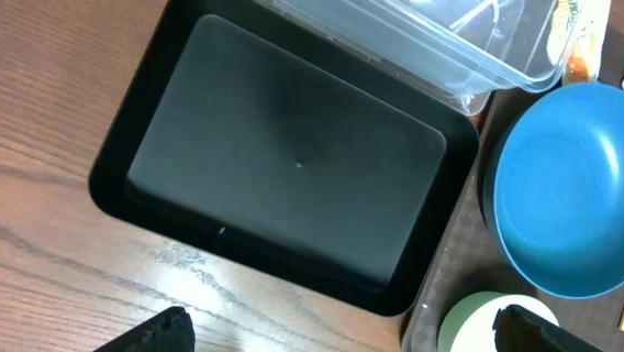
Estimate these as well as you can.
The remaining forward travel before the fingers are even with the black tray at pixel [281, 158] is 0.228 m.
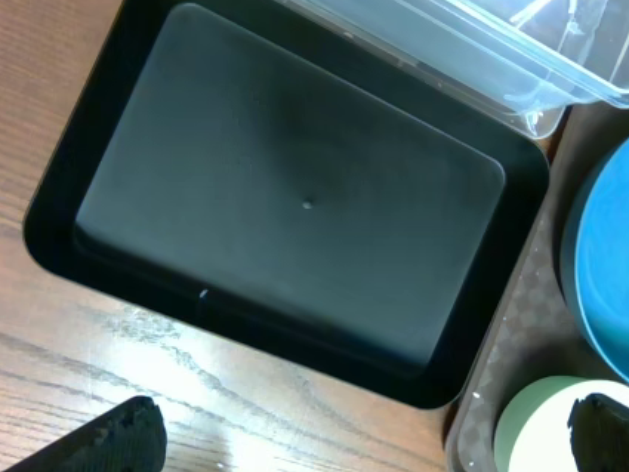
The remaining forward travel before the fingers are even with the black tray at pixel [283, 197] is 0.228 m.
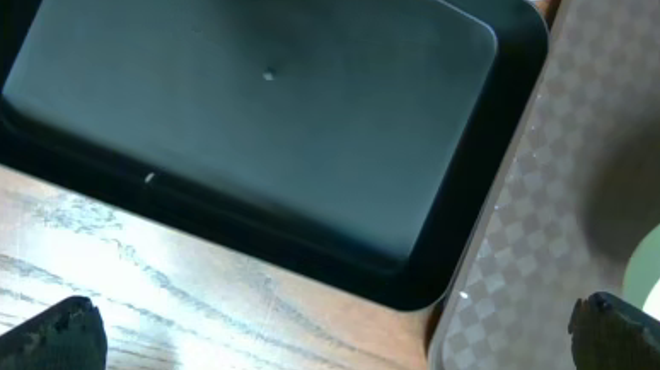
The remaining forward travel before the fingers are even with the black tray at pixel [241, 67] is 0.228 m.
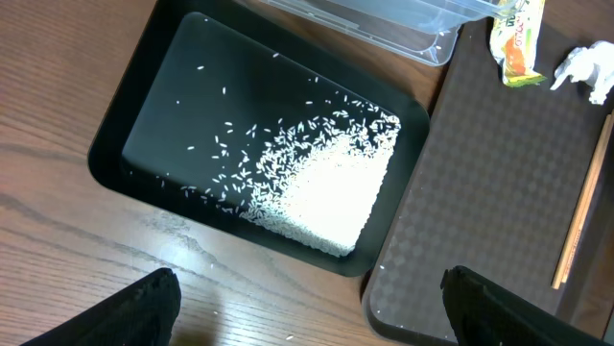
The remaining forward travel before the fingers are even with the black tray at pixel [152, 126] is 0.212 m.
